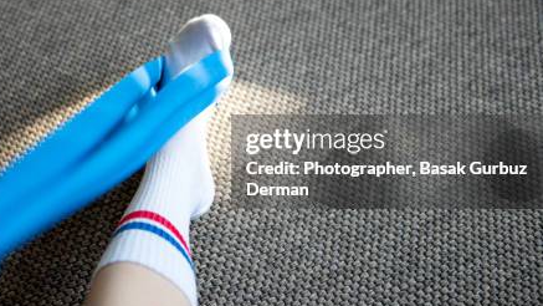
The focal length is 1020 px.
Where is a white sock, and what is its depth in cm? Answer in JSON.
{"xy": [172, 179], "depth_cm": 127.4}
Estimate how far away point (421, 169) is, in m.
1.363
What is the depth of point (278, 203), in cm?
134.7
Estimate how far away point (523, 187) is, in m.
1.342
